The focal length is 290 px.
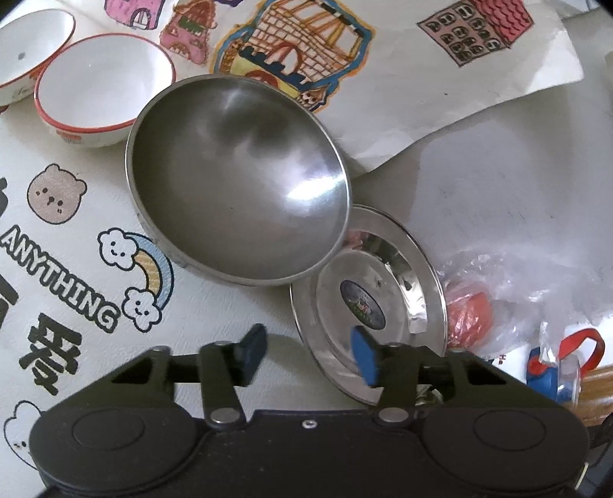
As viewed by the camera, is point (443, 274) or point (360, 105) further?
point (443, 274)

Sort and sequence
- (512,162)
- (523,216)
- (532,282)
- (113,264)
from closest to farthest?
(113,264), (512,162), (523,216), (532,282)

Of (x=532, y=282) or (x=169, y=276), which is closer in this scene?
(x=169, y=276)

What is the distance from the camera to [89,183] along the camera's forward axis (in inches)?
4.83

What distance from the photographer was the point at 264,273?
0.429ft

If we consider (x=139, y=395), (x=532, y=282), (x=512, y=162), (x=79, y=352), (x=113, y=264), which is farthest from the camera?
(x=532, y=282)

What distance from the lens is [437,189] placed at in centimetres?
19.8

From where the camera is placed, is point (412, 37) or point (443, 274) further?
point (443, 274)

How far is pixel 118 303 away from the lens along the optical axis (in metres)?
0.123

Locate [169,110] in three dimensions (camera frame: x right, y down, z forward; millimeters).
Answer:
(-71, -78, 118)

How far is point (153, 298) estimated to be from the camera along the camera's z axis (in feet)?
0.446

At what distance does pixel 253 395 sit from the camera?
155 mm

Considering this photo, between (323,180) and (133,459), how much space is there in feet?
0.534

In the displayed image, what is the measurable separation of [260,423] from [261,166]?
140mm

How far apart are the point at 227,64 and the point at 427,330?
0.858 feet

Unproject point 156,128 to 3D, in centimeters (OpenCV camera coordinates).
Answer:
(-7.4, -6.6, 11.5)

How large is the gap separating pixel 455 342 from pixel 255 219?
0.205m

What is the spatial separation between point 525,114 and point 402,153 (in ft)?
0.312

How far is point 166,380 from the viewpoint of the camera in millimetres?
73

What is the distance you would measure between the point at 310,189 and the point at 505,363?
247 millimetres

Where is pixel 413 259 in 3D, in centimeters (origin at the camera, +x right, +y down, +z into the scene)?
(9.3, -0.4, 24.3)

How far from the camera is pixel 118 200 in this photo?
133 millimetres

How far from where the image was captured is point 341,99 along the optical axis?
162 mm
